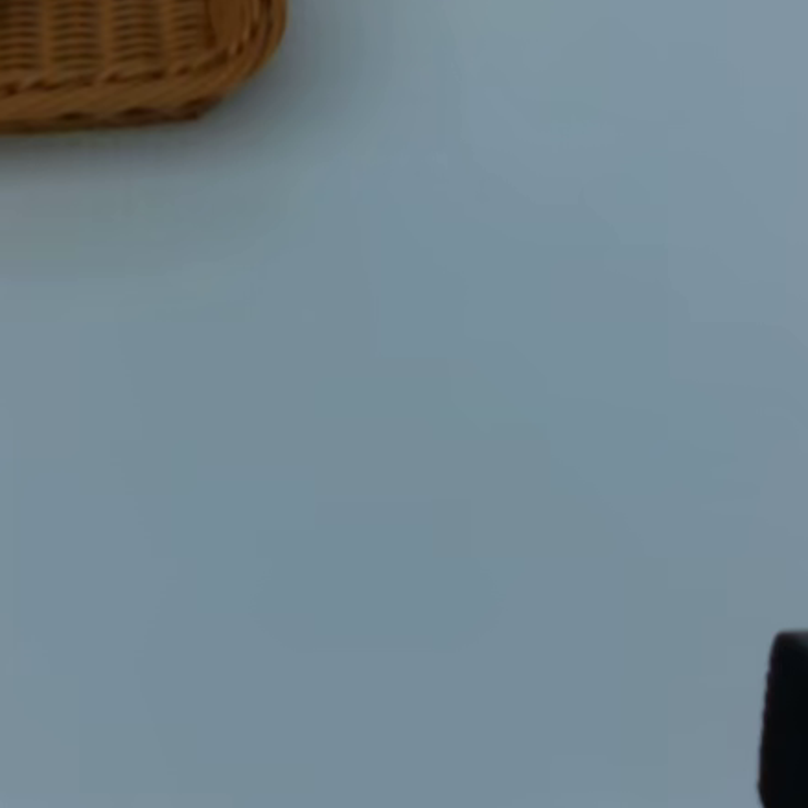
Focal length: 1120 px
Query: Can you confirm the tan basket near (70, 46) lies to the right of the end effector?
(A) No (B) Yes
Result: A
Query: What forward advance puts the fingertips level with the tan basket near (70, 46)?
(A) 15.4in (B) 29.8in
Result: A
